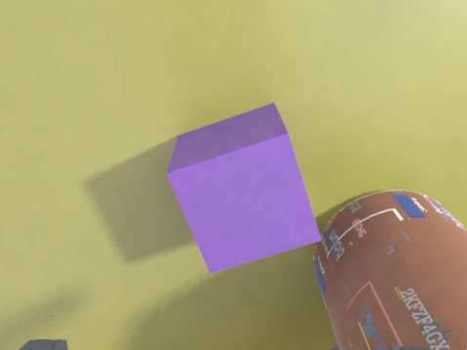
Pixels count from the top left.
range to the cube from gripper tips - 7 centimeters
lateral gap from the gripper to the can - right 7 centimeters
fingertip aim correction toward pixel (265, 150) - right 1 centimeter, up 3 centimeters
